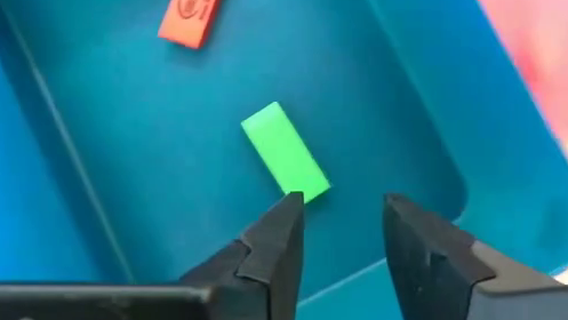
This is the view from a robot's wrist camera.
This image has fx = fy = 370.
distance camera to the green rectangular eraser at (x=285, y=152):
17 centimeters
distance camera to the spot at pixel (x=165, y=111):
19 centimeters
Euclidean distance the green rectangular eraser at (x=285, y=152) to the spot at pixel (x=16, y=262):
11 centimeters
